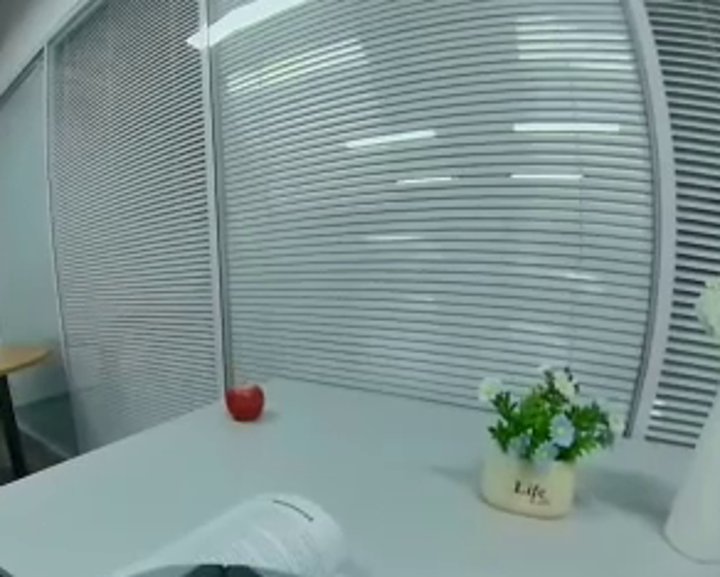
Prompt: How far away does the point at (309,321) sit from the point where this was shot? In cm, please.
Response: It's 104.4 cm away.

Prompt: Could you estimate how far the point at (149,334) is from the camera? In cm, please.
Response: 128.2 cm or so.

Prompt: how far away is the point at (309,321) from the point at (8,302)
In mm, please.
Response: Around 2329 mm, point to point.

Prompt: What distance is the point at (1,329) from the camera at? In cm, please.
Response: I'd say 190.5 cm.

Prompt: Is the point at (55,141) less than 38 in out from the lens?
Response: No.

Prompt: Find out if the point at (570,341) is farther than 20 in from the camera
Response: Yes.

